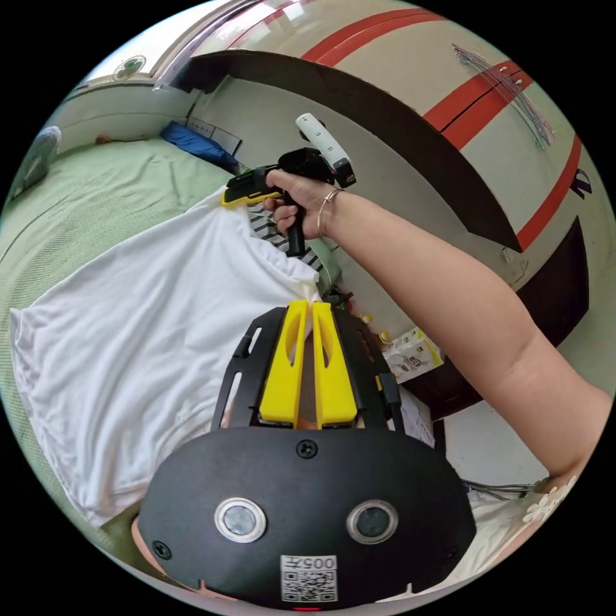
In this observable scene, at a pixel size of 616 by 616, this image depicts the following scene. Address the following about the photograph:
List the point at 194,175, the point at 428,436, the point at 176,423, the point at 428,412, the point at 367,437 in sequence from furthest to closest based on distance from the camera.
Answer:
1. the point at 428,412
2. the point at 428,436
3. the point at 194,175
4. the point at 176,423
5. the point at 367,437

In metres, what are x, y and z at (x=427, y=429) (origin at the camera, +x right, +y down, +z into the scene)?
(1.145, 1.139, 1.322)

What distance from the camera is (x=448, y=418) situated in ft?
4.414

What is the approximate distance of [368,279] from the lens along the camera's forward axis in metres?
1.025

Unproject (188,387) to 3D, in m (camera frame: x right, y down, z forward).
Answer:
(-0.192, 0.118, 0.232)

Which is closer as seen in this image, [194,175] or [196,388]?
[196,388]

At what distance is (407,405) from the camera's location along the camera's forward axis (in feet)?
4.512

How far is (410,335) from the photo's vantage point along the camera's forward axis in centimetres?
105.3

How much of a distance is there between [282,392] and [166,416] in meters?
0.258

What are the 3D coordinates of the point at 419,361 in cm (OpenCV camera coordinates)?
(70.8, 31.2, 102.0)

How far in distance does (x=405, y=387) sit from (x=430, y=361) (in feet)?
2.299

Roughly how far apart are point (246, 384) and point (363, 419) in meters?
0.050

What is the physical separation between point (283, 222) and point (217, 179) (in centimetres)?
79.2

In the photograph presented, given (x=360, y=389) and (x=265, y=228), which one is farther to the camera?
(x=265, y=228)

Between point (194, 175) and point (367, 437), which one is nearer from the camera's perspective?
point (367, 437)

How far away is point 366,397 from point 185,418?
0.918 feet

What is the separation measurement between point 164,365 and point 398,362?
1.218 metres

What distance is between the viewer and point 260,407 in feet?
0.211

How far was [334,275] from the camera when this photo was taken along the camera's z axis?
79.6 cm

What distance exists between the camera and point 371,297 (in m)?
1.078

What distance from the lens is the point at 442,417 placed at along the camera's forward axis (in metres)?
1.393

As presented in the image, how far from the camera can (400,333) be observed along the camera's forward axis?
1135 mm

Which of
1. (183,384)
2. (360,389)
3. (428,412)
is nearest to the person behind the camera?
(360,389)
